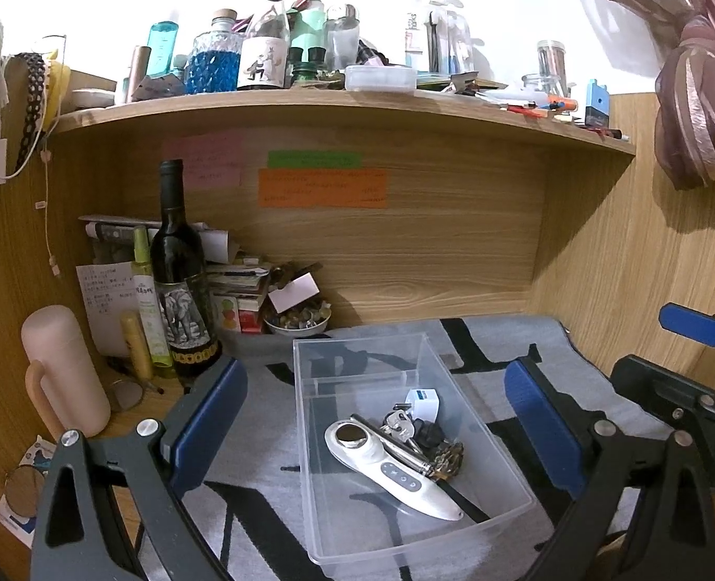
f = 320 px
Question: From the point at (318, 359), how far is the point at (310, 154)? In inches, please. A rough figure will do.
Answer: It's about 12 inches.

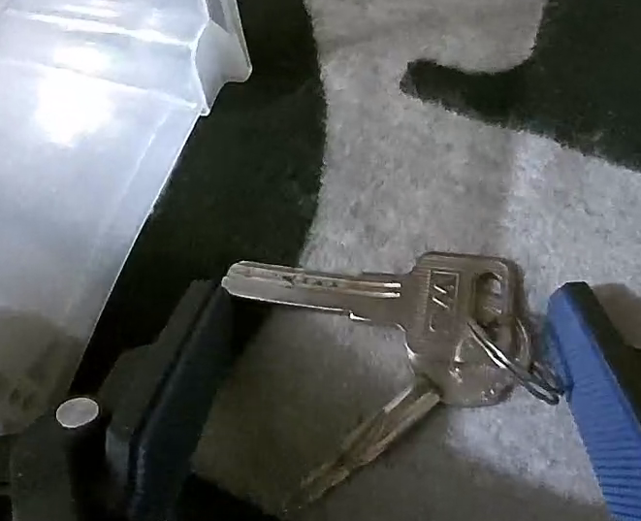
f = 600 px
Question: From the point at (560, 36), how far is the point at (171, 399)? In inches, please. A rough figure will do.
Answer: It's about 5 inches.

